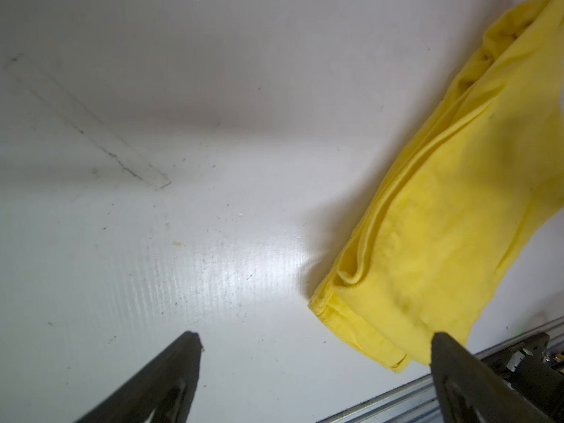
The photo places the bright yellow cotton trousers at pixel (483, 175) at a depth of 9.9 inches.
To center the bright yellow cotton trousers on the tool axis, the gripper moves 7.0 inches to the right and 0.2 inches up.
